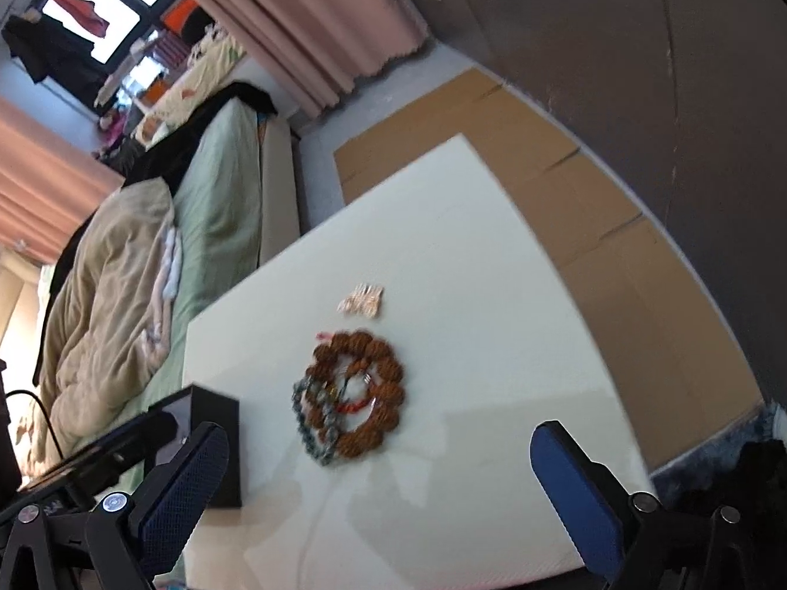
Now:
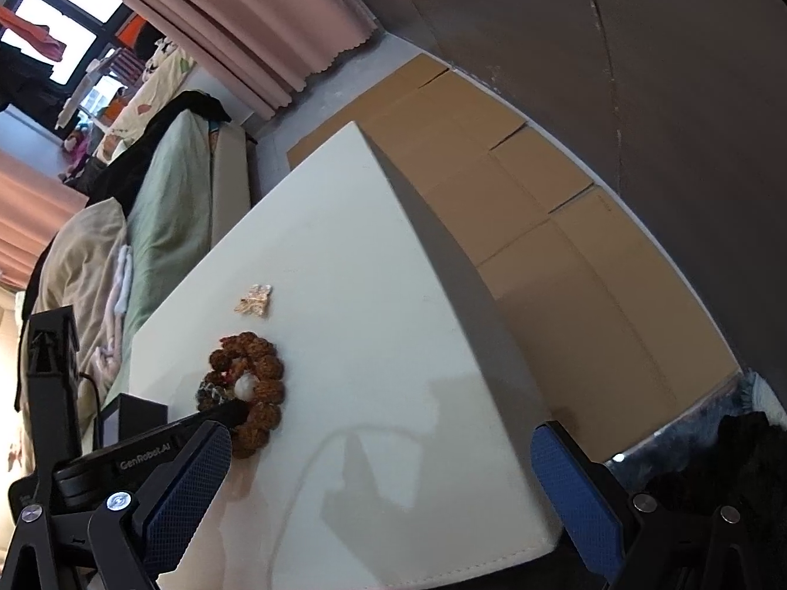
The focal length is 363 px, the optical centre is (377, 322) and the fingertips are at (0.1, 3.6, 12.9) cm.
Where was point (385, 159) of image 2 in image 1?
[495, 177]
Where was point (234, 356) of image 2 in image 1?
[343, 354]
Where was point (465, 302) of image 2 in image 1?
[588, 321]
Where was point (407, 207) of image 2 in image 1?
[530, 224]
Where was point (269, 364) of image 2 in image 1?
[392, 366]
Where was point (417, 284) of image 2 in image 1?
[549, 300]
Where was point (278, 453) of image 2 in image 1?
[395, 455]
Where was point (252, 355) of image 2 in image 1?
[372, 355]
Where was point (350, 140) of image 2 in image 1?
[460, 152]
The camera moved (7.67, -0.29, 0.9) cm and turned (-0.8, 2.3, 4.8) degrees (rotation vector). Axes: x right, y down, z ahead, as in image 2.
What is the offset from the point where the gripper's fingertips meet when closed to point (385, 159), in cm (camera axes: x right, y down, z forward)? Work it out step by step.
Same point in image 1: (495, 177)
Lens distortion: too large to triangulate
Estimated depth ≈ 28.6 cm
Right of the camera ≈ 0.7 cm
Down from the camera ≈ -13.8 cm
Offset = (right, down, depth) - fingertips = (0.7, -13.8, 28.6) - (0.1, 3.6, 12.9) = (0.6, -17.4, 15.7) cm
If I closed now, would that point be between the fingertips? no
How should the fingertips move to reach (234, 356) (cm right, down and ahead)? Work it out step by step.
Same point in image 1: (343, 354)
Lens distortion: too large to triangulate
Estimated depth ≈ 26.8 cm
Right of the camera ≈ -11.1 cm
Down from the camera ≈ 2.7 cm
Offset = (right, down, depth) - fingertips = (-11.1, 2.7, 26.8) - (0.1, 3.6, 12.9) = (-11.2, -0.9, 13.9) cm
If I closed now, would that point be between the fingertips? no
